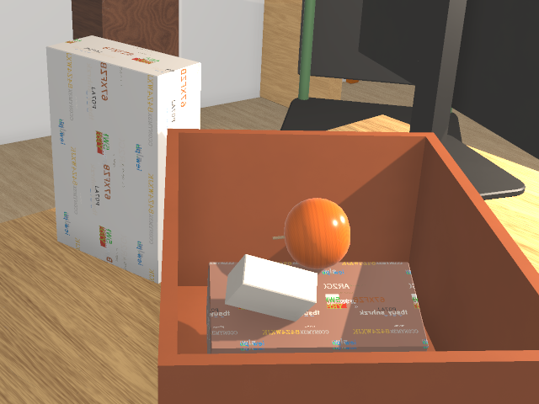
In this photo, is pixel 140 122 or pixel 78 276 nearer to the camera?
pixel 140 122

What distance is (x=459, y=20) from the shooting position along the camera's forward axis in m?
1.10

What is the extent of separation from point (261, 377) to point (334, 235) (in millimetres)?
235

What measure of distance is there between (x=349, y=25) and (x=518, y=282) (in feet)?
5.58

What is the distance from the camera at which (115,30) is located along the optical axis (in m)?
2.29

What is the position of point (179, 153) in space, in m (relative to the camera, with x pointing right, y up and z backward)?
(-0.085, 0.046, -0.827)

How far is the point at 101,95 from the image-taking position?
2.795ft

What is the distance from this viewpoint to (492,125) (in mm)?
1071

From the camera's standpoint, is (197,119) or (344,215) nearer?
(344,215)

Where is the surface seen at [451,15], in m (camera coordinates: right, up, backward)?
(0.229, 0.234, -1.091)

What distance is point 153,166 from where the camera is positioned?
842 mm

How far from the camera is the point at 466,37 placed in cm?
110.3

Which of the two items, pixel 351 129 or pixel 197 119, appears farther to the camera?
pixel 351 129

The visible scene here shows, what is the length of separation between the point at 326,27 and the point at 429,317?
1523mm

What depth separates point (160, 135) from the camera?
32.64 inches

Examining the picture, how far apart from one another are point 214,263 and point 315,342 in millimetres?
114

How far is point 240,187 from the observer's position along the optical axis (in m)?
0.85
